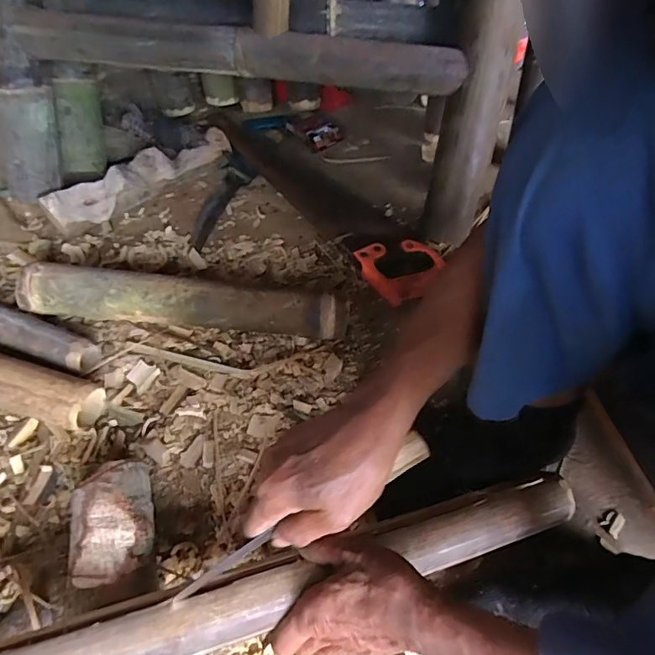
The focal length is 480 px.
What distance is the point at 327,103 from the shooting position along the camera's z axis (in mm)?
914

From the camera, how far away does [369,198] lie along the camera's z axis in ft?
2.68

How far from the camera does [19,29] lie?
61.3cm

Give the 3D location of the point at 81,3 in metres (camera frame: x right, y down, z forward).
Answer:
(-0.333, -0.439, 0.651)

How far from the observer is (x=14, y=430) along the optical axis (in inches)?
21.59

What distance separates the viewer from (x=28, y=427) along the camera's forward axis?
0.55m

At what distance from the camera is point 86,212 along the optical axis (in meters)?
0.71

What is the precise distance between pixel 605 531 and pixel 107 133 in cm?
94.6

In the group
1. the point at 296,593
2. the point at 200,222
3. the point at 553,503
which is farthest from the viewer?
the point at 200,222

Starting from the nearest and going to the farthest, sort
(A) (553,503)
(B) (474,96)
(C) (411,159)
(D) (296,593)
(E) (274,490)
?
(E) (274,490)
(D) (296,593)
(A) (553,503)
(B) (474,96)
(C) (411,159)

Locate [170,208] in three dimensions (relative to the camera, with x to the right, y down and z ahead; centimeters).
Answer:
(-25.0, -18.9, 76.2)

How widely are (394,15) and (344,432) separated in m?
0.61

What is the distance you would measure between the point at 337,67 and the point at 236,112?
0.36 meters

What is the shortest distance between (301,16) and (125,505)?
0.66m

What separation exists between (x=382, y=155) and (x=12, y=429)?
28.28 inches

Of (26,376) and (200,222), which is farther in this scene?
(200,222)

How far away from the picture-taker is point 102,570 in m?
0.43

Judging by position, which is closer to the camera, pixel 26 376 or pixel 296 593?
pixel 296 593

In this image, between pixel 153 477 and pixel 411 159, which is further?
pixel 411 159

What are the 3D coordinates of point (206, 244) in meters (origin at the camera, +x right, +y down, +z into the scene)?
(-0.185, -0.126, 0.731)

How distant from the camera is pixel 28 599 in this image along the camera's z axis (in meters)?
0.45

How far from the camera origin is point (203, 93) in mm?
896

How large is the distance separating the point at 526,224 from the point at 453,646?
0.944 ft
